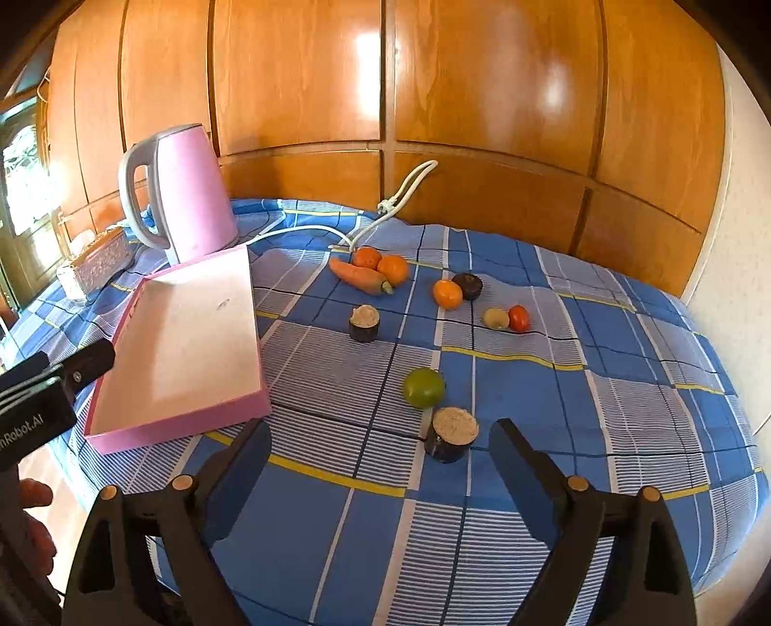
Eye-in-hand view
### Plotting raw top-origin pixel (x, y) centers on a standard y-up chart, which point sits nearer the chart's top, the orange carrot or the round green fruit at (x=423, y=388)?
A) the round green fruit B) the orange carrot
A

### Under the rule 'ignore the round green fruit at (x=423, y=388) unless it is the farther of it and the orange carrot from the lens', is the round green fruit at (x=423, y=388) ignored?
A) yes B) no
A

